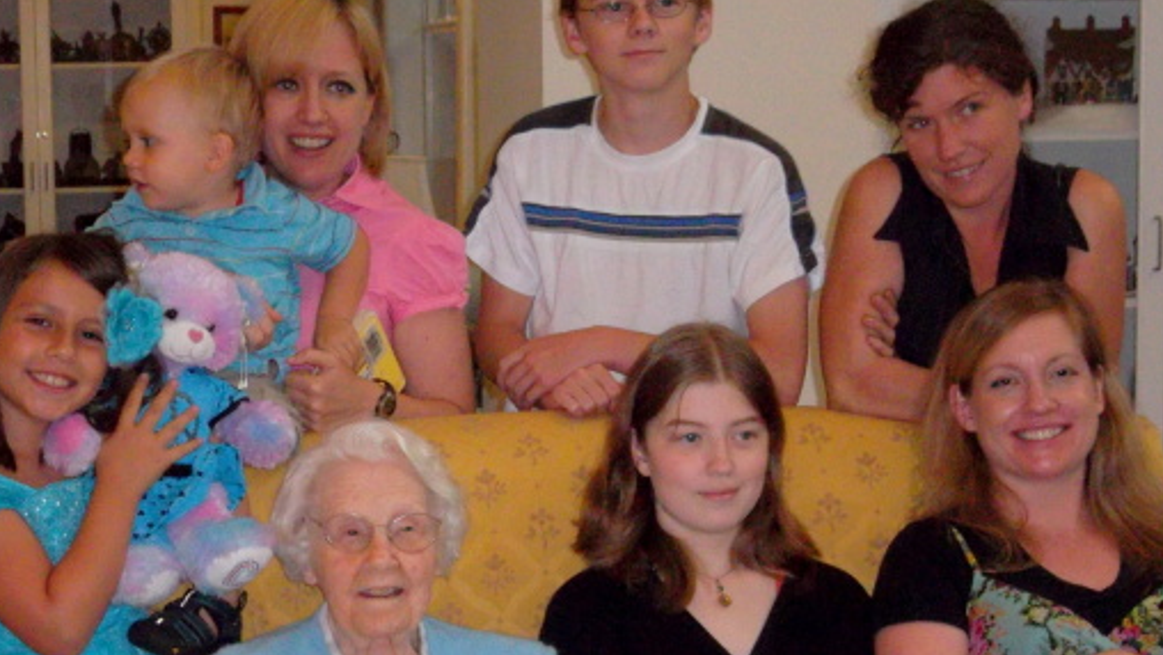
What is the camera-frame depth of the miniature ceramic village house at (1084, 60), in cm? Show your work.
Edges: (1042, 61), (1135, 61)
Actual size across the line of sight: about 23.0 cm
Size in pixels = 1135 - 1042 = 93 px
Focal length: about 1640 px
Depth = focal length * actual size / size in pixels = 1640 * 23.0 / 93 = 405.6 cm
